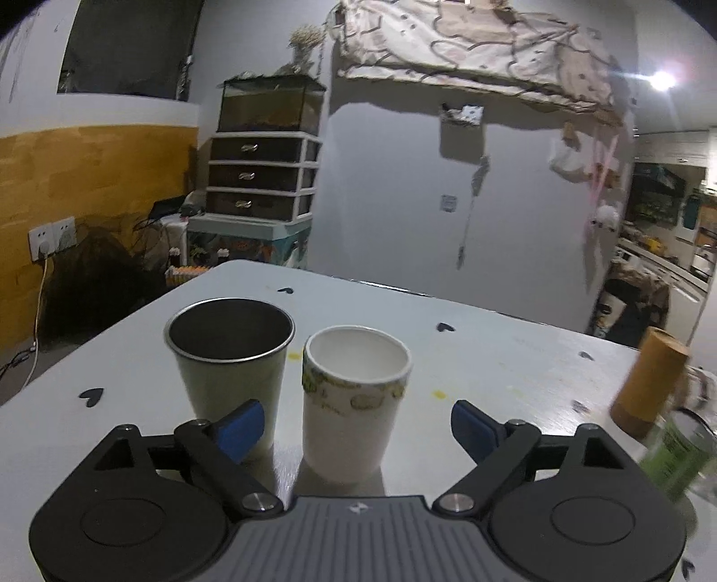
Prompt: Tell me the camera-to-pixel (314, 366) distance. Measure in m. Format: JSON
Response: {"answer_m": 0.178}

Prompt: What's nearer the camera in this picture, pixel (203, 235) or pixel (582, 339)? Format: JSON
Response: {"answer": "pixel (582, 339)"}

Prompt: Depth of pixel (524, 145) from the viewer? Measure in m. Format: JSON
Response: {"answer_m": 0.887}

